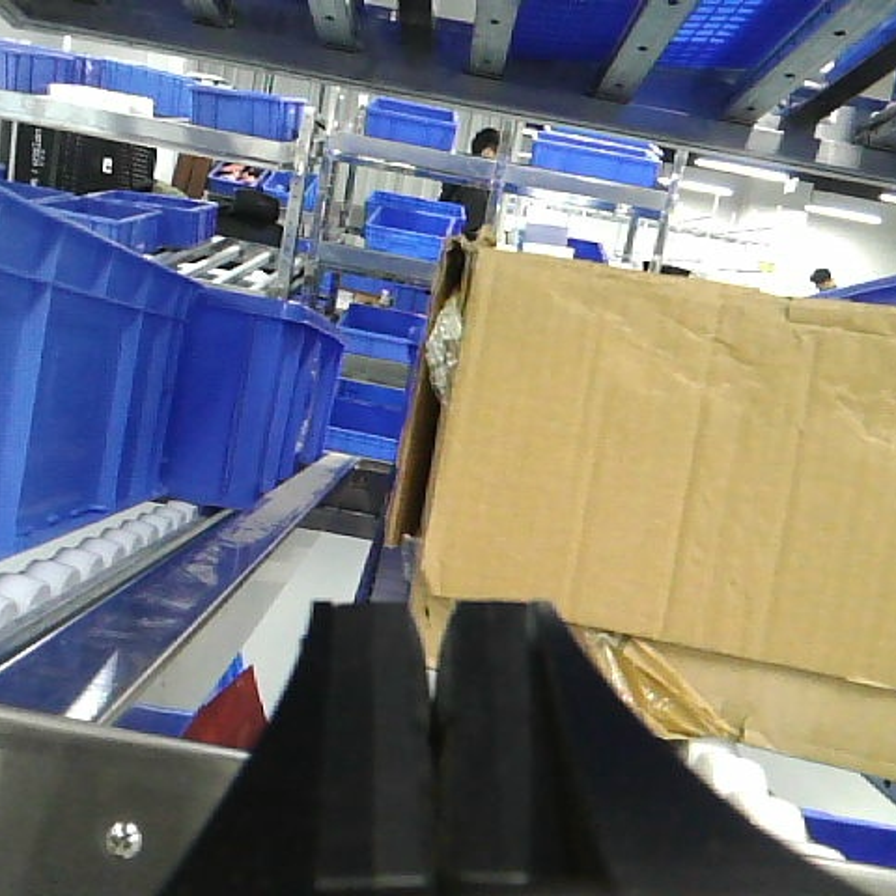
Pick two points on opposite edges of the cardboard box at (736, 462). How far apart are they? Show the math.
Actual size ~ 19.1 cm
Edges: (706, 687), (759, 293)
Size in pixels = sqrt((759 - 706)**2 + (687 - 293)**2) = 398 px
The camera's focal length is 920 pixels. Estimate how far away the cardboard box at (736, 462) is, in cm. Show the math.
Depth = focal length * actual size / size in pixels = 920 * 19.1 / 398 = 44.2 cm
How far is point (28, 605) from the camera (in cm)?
47.9
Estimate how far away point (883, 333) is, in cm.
44.0
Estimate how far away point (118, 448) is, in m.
0.632
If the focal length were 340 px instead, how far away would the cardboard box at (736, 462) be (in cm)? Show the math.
Depth = focal length * actual size / size in pixels = 340 * 19.1 / 398 = 16.3 cm
